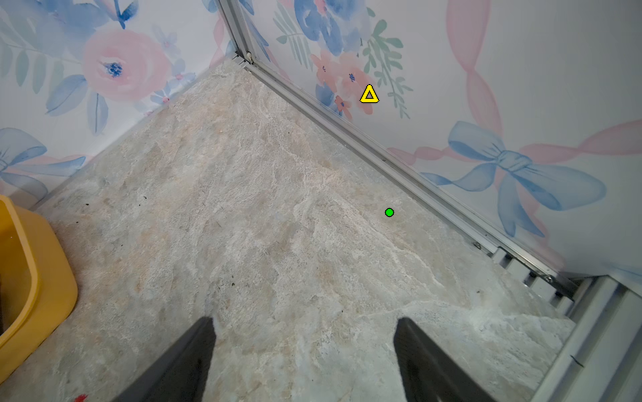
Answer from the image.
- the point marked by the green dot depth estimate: 366 mm.
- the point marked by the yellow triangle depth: 349 mm.
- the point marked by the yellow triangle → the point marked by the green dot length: 177 mm.
